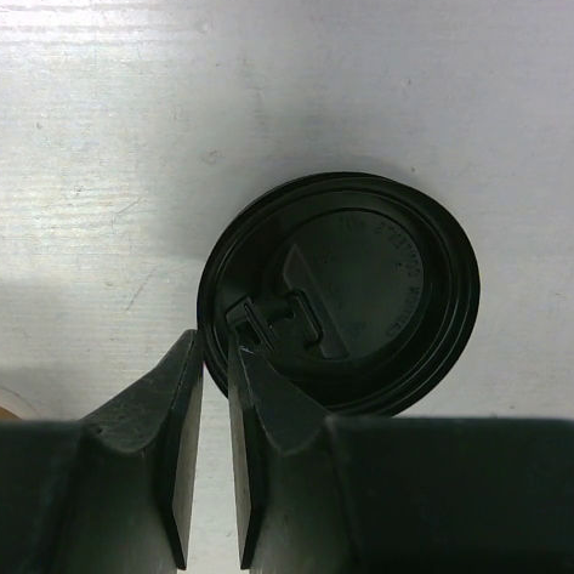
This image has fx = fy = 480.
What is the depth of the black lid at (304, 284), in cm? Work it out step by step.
True span ≈ 9.6 cm
Edge pixels: (205, 268), (475, 312)
Span in pixels = sqrt((475 - 205)^2 + (312 - 268)^2) = 274 px
Distance = focal length * true span / span in pixels = 480 * 9.6 / 274 = 16.8 cm
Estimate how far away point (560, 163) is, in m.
0.162
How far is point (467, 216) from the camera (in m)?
0.170
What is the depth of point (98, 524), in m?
0.044
